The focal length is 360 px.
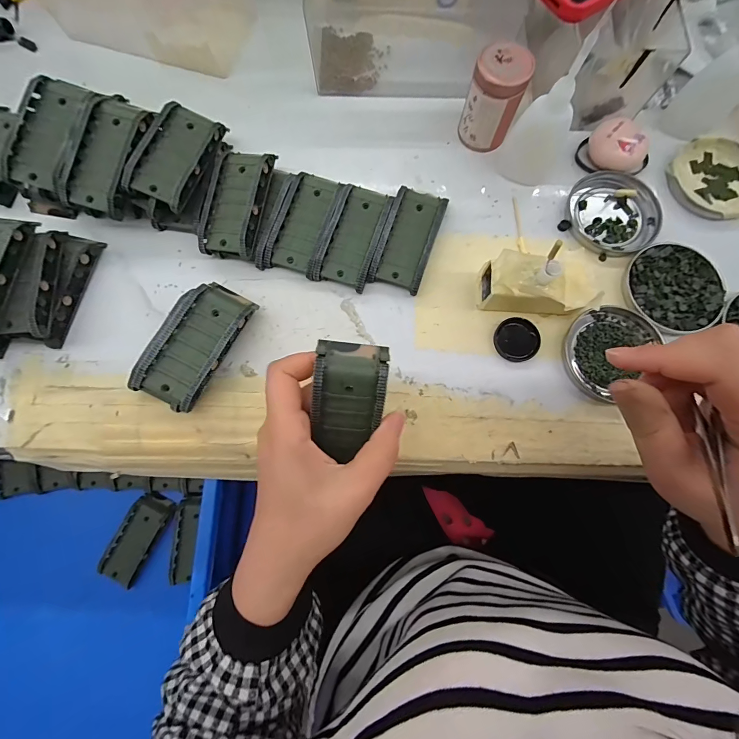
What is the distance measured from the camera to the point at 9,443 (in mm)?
277

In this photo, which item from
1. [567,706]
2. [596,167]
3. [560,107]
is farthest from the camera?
[596,167]

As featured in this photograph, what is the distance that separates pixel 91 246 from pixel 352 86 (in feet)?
0.924

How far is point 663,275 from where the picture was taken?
304 millimetres

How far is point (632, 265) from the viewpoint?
0.298m

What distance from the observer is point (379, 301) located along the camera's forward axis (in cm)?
30.3

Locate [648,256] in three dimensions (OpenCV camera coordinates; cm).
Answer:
(23.5, -9.5, 30.0)

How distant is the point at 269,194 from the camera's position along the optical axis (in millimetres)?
306

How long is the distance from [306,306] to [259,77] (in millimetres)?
248

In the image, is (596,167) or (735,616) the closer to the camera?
(735,616)

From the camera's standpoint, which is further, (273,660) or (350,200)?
(350,200)

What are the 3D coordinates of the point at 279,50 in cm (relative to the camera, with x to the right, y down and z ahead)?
(-8.9, -31.9, 35.6)

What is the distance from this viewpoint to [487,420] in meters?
0.280

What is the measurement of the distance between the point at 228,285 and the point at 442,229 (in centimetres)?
19.2

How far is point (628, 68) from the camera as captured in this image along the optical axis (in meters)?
0.282

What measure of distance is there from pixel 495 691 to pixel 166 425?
0.267 metres

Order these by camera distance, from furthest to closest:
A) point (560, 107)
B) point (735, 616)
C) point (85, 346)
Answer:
point (85, 346) → point (560, 107) → point (735, 616)

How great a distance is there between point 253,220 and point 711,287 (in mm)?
382

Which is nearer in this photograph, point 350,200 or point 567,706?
point 567,706

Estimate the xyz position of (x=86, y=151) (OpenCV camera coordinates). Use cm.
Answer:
(-22.4, -17.2, 28.2)

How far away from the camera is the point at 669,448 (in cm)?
17.7

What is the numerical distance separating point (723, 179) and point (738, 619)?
0.359m

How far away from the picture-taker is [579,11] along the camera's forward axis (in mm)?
265
